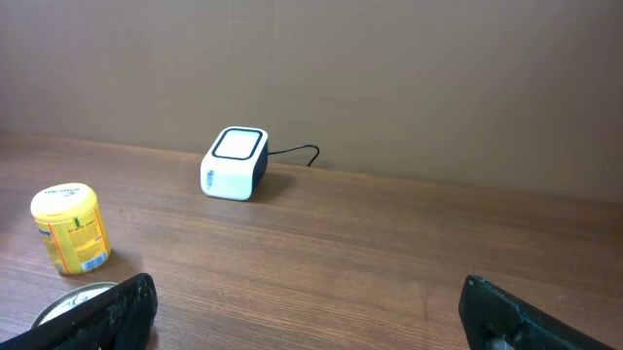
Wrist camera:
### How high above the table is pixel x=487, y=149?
Roughly 2.9 in.

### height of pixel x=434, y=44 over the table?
Roughly 9.7 in.

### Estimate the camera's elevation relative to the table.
Roughly 10.3 in.

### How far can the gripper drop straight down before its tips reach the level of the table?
Roughly 7.5 in.

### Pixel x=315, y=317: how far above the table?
Roughly 0.0 in.

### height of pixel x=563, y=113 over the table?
Roughly 5.9 in.

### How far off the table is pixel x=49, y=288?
Roughly 0.0 in.

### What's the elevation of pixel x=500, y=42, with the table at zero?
Roughly 10.1 in.

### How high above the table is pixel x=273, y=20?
Roughly 10.8 in.

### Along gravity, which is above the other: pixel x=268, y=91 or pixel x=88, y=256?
Pixel x=268, y=91.

